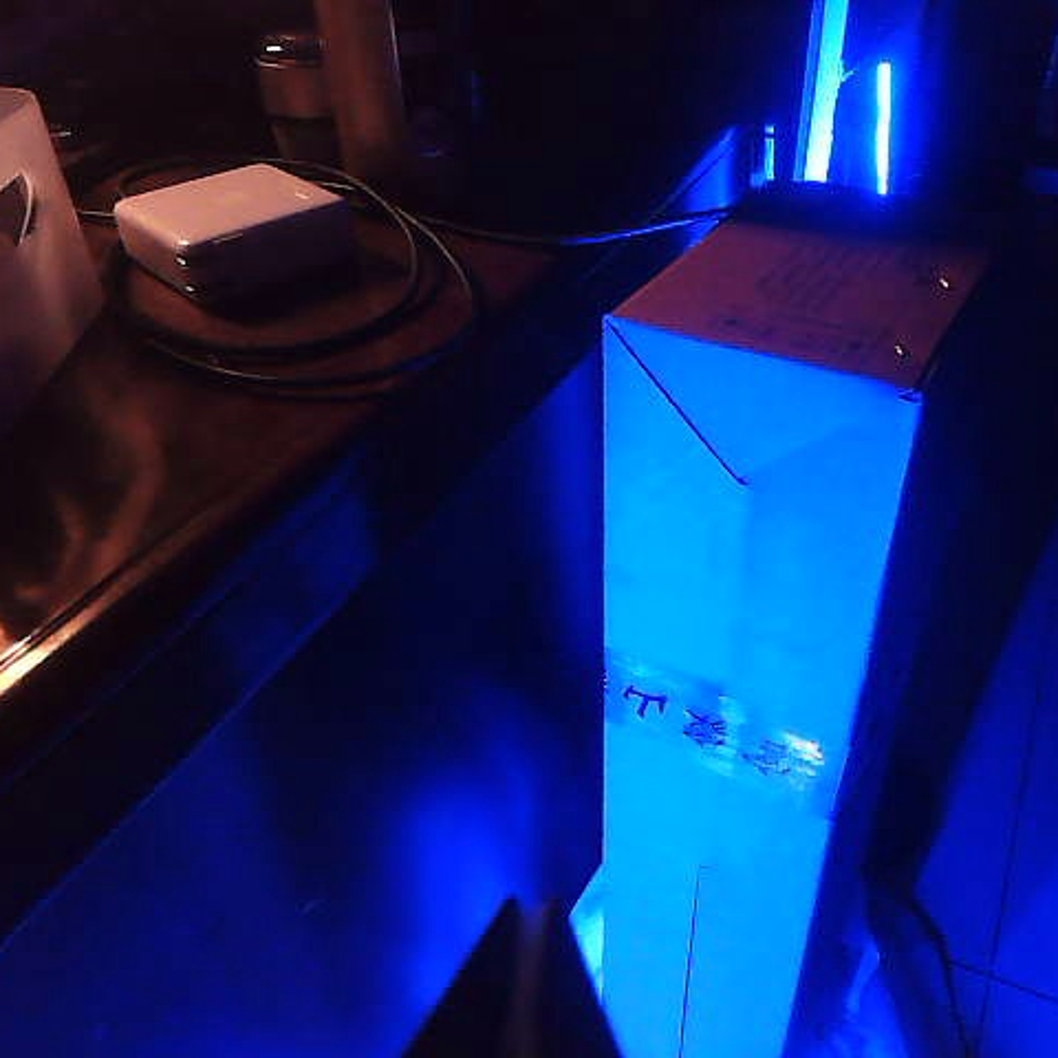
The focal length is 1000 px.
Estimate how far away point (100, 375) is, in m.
0.382
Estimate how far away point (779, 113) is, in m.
0.699
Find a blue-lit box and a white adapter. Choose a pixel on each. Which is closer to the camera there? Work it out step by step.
Blue-lit box: at (770, 571), depth ≈ 37.8 cm
White adapter: at (228, 219), depth ≈ 43.0 cm
Compare the depths: 37.8 < 43.0
Closer to the camera: blue-lit box
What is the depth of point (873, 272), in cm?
38.3
